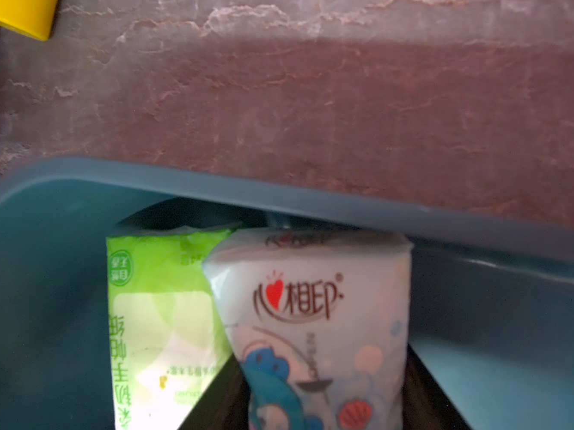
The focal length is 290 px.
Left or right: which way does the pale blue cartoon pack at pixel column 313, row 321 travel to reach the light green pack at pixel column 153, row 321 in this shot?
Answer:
left
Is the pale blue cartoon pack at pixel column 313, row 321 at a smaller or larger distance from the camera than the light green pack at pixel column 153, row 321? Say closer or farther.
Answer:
closer
